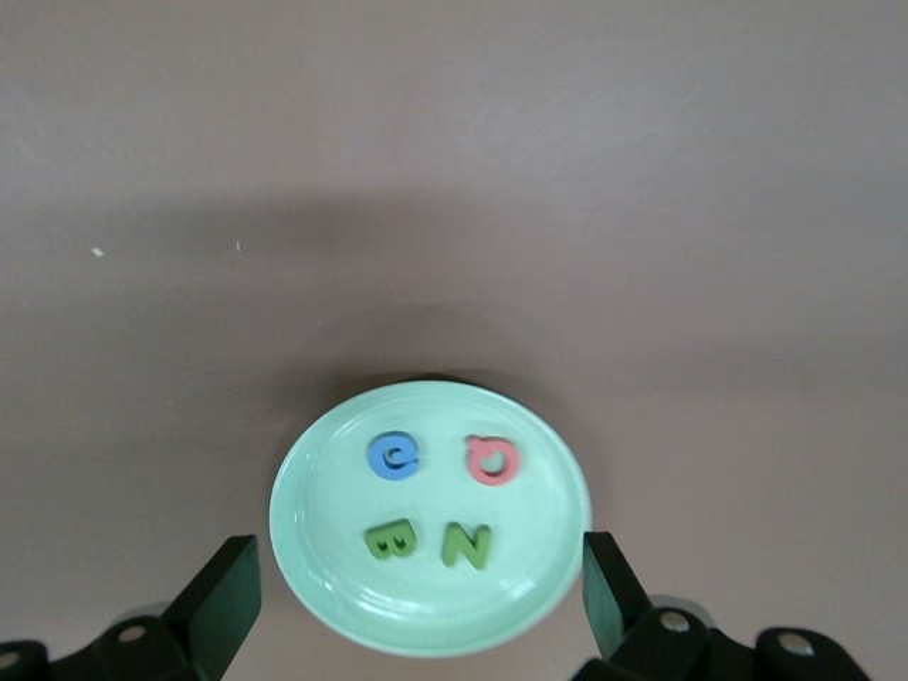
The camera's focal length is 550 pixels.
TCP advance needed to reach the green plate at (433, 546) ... 19.1 cm.
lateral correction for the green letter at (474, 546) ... 2.4 cm right.
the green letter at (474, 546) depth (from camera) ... 36.2 cm.
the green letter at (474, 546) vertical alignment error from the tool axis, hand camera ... 9.8 cm down.
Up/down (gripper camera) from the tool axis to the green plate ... Down.
